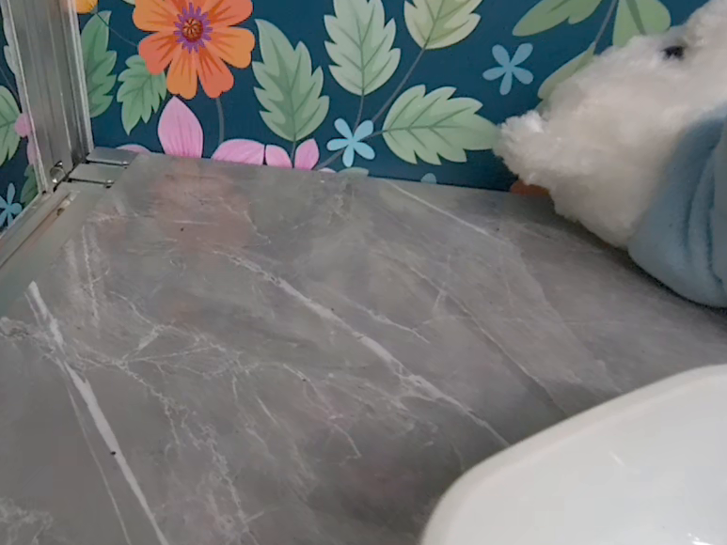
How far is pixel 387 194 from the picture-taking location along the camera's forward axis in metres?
0.432

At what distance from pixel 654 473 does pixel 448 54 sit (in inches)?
10.61

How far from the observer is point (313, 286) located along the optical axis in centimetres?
33.6

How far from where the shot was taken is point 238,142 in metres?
0.445

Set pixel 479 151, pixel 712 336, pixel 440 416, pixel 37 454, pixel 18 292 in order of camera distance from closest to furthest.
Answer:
pixel 37 454, pixel 440 416, pixel 18 292, pixel 712 336, pixel 479 151

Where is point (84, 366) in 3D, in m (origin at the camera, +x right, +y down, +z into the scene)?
(-0.129, 0.040, 0.268)

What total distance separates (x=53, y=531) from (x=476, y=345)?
0.199 metres

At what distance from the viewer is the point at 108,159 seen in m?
0.440

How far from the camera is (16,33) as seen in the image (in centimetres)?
39.4

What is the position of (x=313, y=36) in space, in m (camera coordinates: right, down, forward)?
(-0.035, -0.134, 0.407)

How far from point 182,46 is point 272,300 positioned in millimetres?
190

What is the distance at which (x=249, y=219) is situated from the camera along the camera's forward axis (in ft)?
1.279

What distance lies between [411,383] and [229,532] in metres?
0.106

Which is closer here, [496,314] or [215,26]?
[496,314]

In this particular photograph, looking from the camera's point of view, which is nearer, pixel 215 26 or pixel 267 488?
pixel 267 488

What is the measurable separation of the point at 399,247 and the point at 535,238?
80 mm

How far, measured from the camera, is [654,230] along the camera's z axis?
1.134 ft

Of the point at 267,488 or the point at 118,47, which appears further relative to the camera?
the point at 118,47

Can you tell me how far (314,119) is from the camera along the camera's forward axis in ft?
1.422

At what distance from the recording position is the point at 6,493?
0.206 m

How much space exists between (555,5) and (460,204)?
0.359ft

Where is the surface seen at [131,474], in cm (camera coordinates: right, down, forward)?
(-8.8, 7.2, 22.2)

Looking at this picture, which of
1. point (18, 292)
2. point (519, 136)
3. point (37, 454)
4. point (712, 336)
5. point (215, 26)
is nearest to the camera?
point (37, 454)
